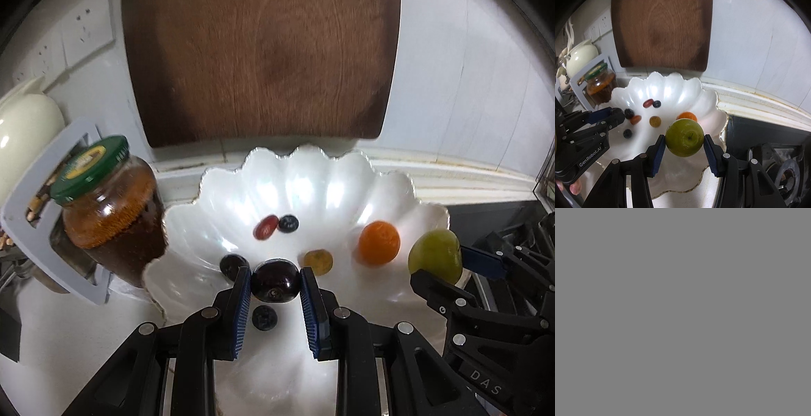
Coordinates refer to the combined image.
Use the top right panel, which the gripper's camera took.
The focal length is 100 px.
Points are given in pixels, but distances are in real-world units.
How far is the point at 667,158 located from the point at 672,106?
0.14m

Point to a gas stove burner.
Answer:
(786, 173)

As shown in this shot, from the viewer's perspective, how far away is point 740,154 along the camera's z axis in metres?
0.17

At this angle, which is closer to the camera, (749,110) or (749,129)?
(749,129)

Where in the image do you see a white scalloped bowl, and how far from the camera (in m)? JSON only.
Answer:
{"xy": [668, 78], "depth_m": 0.260}

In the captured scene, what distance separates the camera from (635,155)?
0.557ft

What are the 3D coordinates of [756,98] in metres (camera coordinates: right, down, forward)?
(0.214, -0.034, 0.233)

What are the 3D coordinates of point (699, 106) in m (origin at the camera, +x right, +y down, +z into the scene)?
(0.036, -0.007, 0.229)

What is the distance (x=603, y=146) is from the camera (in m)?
0.07

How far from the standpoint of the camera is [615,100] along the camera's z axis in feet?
0.70

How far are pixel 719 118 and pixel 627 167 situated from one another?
15.8cm

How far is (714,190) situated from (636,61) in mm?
356

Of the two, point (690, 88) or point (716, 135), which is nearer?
point (716, 135)

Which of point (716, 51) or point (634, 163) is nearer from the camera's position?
point (634, 163)

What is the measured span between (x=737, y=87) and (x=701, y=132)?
210mm

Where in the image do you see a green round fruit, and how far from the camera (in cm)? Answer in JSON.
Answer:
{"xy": [684, 137], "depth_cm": 10.2}

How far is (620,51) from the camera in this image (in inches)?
8.27

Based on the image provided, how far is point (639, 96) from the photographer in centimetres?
25.5

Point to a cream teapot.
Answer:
(580,56)

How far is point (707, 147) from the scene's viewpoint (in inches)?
3.92

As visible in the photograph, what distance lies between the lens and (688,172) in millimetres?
126
